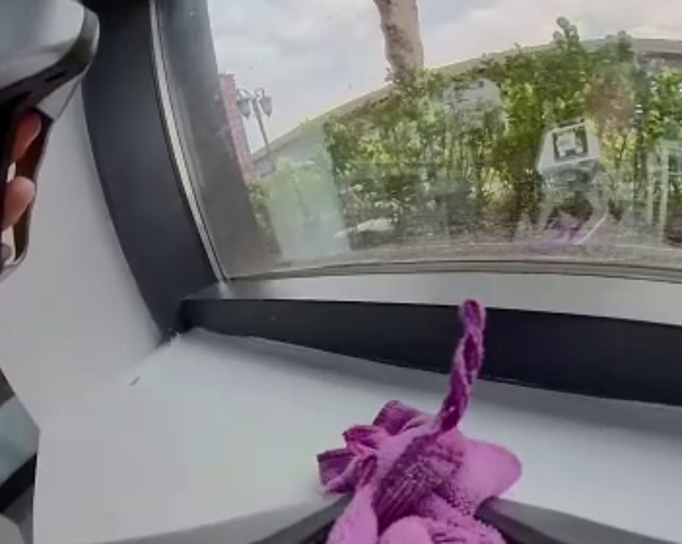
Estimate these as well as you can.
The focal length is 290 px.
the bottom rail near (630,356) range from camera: 0.095 m
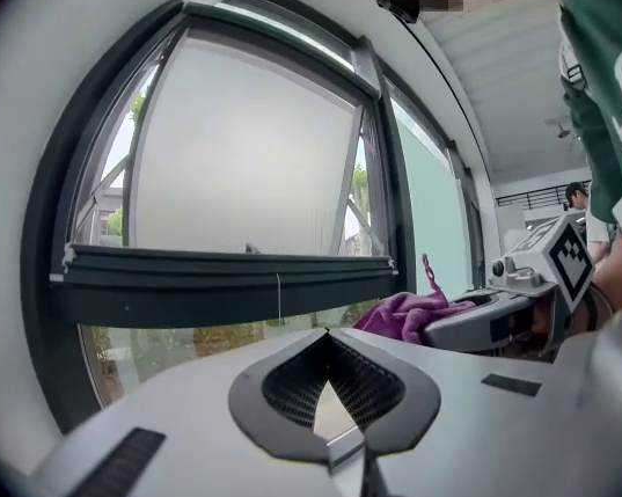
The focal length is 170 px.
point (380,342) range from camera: 0.084 m
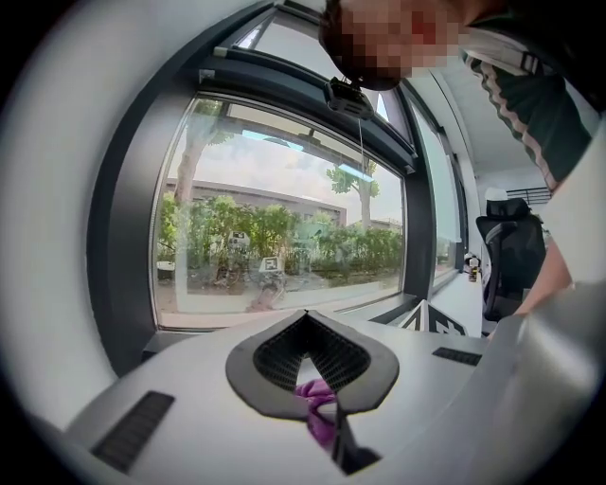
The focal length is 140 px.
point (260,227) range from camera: 0.315 m
